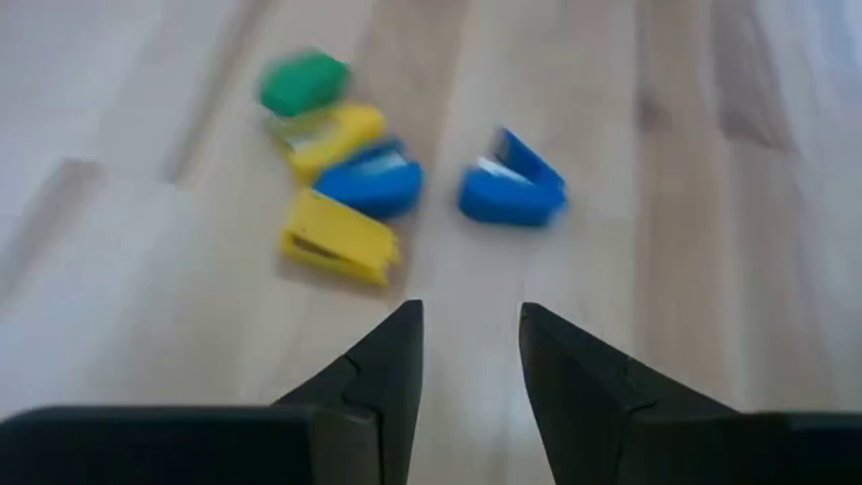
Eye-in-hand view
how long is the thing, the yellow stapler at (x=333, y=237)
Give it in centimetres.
About 3.6 cm.
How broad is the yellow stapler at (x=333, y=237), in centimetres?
Probably around 2.2 cm.
